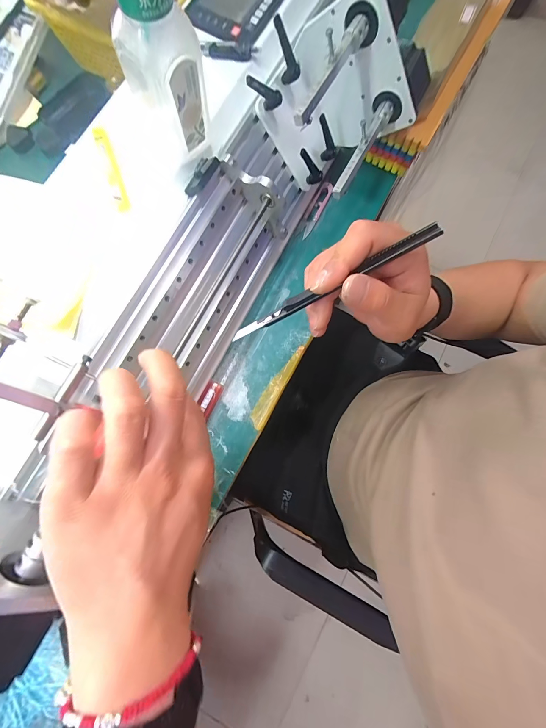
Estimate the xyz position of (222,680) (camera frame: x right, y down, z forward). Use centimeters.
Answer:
(-16.0, 99.3, 92.4)

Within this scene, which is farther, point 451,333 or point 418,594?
point 451,333

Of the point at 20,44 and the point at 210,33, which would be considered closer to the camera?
the point at 210,33

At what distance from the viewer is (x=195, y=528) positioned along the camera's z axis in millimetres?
180

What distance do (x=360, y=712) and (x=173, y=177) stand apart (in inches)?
56.59

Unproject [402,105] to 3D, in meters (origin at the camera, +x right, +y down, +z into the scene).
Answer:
(0.151, -0.301, 0.356)

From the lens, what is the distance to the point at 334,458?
0.461 m

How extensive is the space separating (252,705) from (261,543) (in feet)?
2.940

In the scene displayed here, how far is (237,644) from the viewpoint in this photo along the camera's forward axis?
959mm

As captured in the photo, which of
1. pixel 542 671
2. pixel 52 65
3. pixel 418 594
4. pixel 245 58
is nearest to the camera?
pixel 542 671

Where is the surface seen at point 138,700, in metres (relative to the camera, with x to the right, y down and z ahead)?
(-0.068, 0.170, 0.149)

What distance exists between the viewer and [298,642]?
978mm

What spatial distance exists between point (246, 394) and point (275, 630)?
3.350 ft

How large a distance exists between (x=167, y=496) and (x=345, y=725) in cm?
128.9

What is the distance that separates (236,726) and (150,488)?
1316mm

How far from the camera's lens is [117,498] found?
0.502 ft

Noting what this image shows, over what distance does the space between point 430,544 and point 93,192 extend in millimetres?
464

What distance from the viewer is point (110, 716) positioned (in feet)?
0.469

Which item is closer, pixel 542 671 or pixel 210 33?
pixel 542 671

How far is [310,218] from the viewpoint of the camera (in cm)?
46.3

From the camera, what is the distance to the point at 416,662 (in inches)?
8.51

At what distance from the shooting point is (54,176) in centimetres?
31.9

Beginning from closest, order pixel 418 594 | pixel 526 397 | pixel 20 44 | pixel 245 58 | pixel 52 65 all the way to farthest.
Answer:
pixel 526 397 → pixel 418 594 → pixel 245 58 → pixel 20 44 → pixel 52 65
